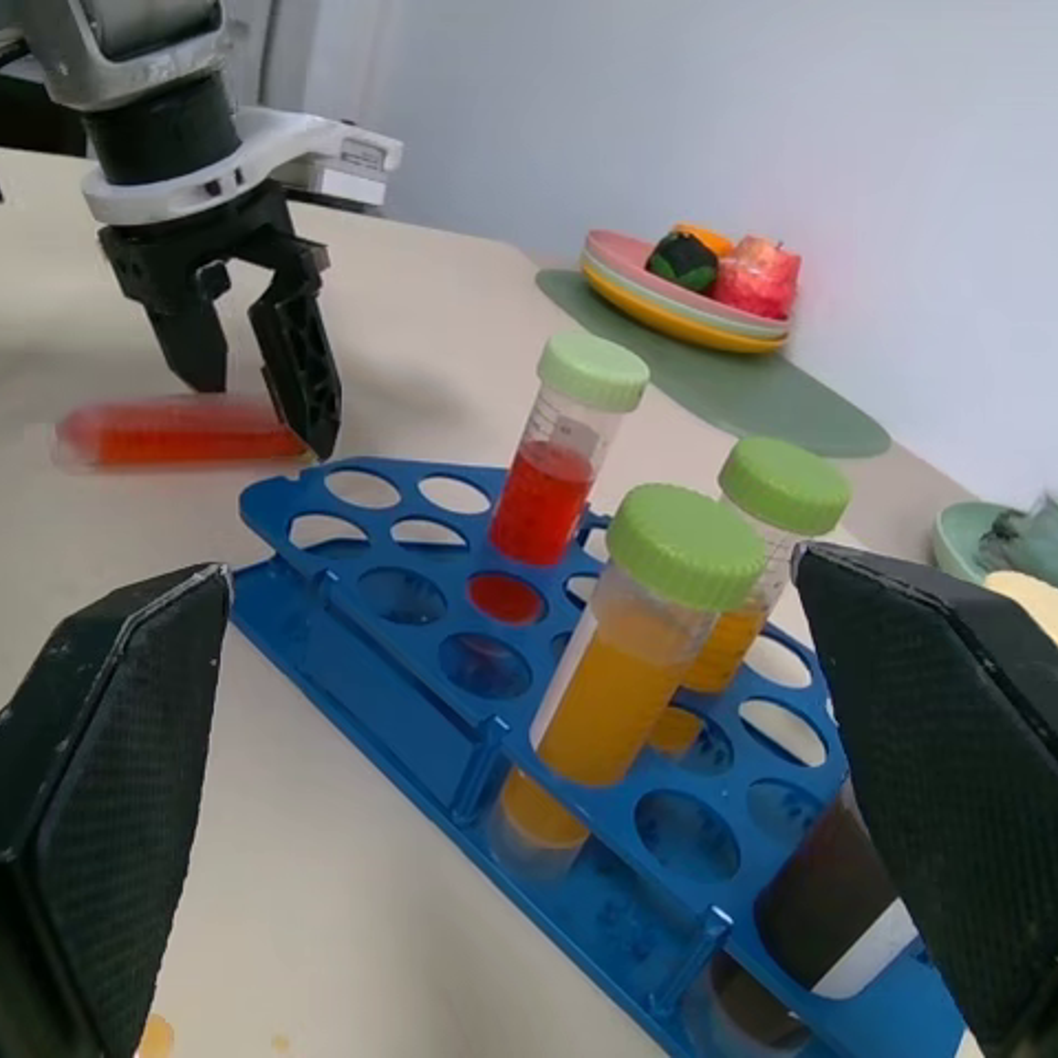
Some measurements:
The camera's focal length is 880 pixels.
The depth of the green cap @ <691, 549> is 18.7cm.
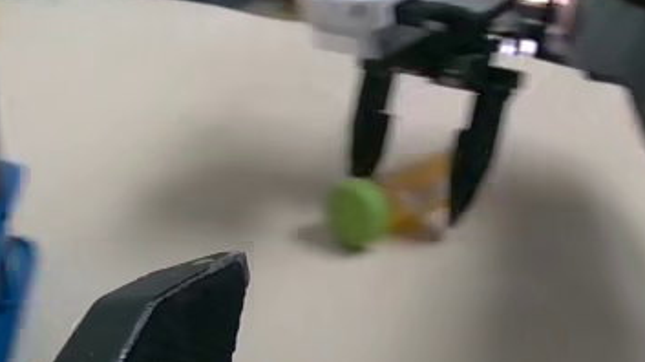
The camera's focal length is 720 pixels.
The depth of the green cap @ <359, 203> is 33.9cm.
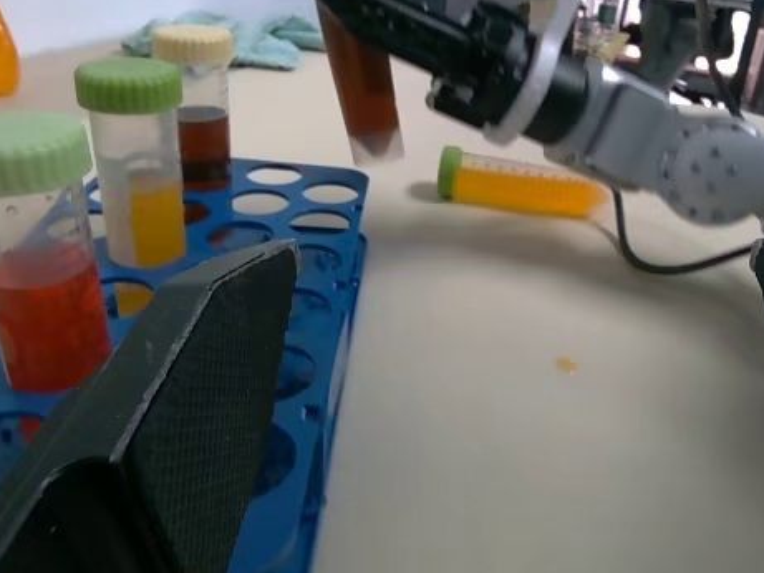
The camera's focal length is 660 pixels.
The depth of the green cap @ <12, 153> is 15.3cm.
